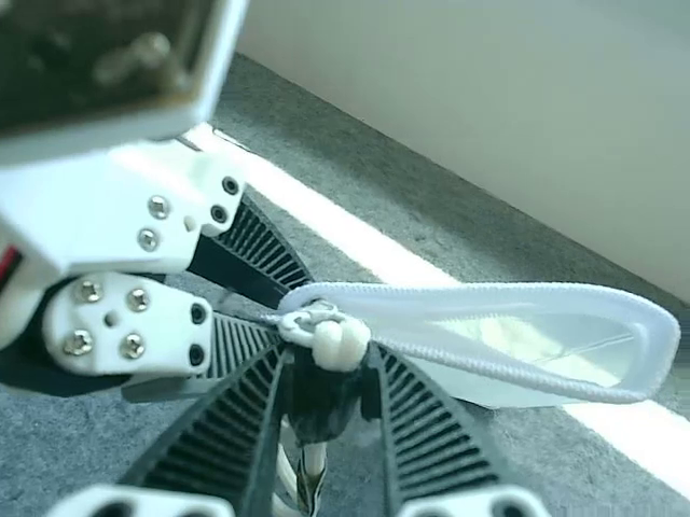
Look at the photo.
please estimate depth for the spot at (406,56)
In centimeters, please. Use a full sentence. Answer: The estimated depth of the spot at (406,56) from the camera is 51.9 cm.
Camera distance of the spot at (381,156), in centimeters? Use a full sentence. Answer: In this image, the depth of the spot at (381,156) is roughly 53.9 cm.
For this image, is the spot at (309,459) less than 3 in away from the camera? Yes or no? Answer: No
